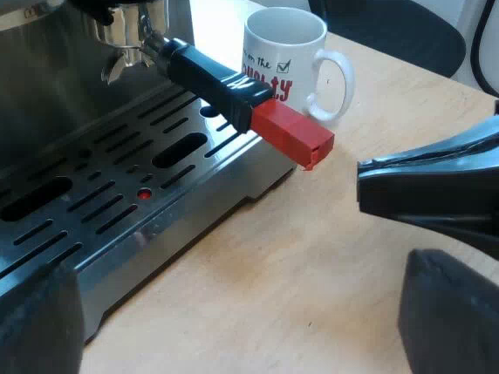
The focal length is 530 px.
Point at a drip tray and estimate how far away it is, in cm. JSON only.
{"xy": [167, 228], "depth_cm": 37.7}
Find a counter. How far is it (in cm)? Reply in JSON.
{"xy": [306, 269], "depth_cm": 41.6}
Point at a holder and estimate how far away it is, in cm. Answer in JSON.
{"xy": [203, 73], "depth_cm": 32.8}
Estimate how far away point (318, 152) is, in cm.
28.1
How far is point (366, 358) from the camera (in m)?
0.363
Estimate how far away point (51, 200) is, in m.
0.381
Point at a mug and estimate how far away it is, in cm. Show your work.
Pixel: (286, 56)
Edges: (245, 24), (353, 93)
Apparent span = √((353 - 245)² + (93 - 24)²) = 128 px
True span ≈ 12.5 cm
Depth = focal length · true span / apparent span = 530 · 12.5 / 128 = 51.8 cm
